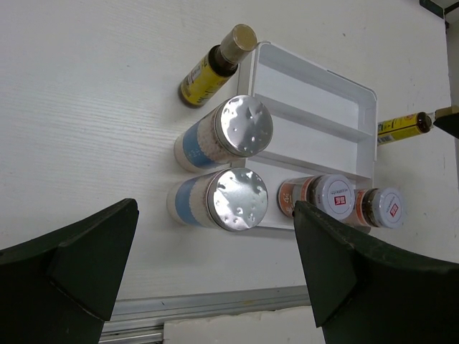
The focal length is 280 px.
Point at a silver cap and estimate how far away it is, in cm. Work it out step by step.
Location: (237, 193)
Opposite edges: (233, 168), (241, 230)
Size in the image = sqrt((241 - 233)^2 + (230 - 168)^2) = 63 px
Physical size ≈ 5.5 cm
Distance from the camera = focal length * physical size / size in the image = 280 * 5.5 / 63 = 24.4 cm
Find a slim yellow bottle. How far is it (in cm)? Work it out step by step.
Location: (217, 66)
Opposite edges: (206, 54), (229, 78)
Size in the image = sqrt((229 - 206)^2 + (78 - 54)^2) = 33 px
Physical size ≈ 3.5 cm
Distance from the camera = focal length * physical size / size in the image = 280 * 3.5 / 33 = 29.7 cm
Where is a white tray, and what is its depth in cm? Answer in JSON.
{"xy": [324, 112], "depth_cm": 50.5}
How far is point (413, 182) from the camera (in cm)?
60.9
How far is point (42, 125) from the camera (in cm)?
31.7
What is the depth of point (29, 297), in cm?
7.0
